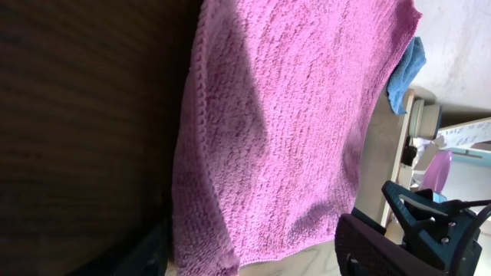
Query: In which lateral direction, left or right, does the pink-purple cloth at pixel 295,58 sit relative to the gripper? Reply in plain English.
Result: That's right.
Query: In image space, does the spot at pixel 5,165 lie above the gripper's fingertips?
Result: Yes.
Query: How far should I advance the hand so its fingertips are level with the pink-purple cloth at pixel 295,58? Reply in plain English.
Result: The pink-purple cloth at pixel 295,58 is 8.5cm ahead.
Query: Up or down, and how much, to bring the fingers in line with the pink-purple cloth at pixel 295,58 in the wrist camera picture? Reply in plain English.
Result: Estimate: 4.9cm up.
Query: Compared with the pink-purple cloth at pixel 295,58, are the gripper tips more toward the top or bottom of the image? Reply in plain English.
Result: The gripper tips are closer to the bottom edge than the pink-purple cloth at pixel 295,58.
